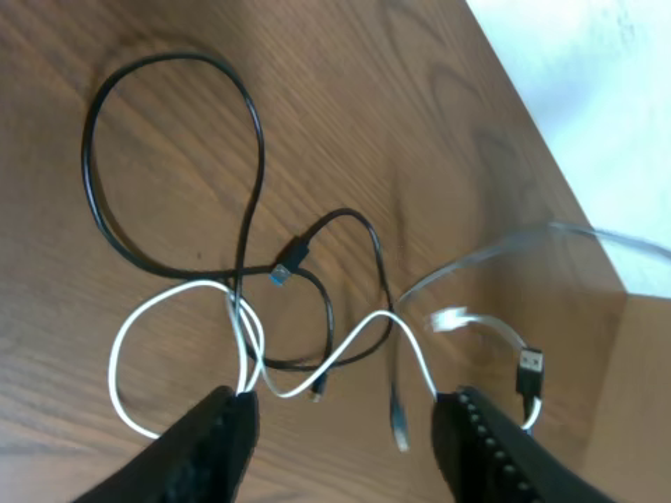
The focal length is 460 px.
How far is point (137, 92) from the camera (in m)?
0.28
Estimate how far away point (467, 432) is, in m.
0.07
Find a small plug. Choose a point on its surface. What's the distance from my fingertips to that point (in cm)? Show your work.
Where the fingertips would meet: pixel (342, 412), depth ≈ 9.5 cm
Small plug: pixel (292, 256), depth ≈ 37.2 cm
Forward = object depth - fingertip depth = 37.2 - 9.5 = 27.7 cm
Right of the fingertips ≈ -4.3 cm
Down from the fingertips ≈ -3.0 cm
Distance = sqrt(forward^2 + right^2 + down^2) = sqrt(27.7^2 + (-4.3)^2 + (-3.0)^2) = 28.2 cm
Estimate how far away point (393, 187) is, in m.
0.45
